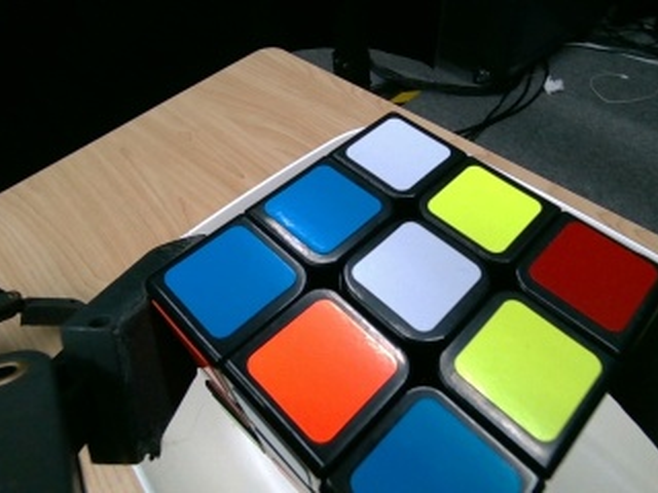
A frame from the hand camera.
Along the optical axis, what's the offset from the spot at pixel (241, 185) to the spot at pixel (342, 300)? -14.3 in
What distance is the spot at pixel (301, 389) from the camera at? 2.5 in
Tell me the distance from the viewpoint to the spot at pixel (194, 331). 2.7 in
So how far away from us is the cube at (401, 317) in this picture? 2.7 in
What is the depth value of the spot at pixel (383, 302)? 2.7 in
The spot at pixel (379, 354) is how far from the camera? 2.5 in
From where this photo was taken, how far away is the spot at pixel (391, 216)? 3.1 in
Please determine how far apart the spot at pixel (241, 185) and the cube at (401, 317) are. 15.1 in
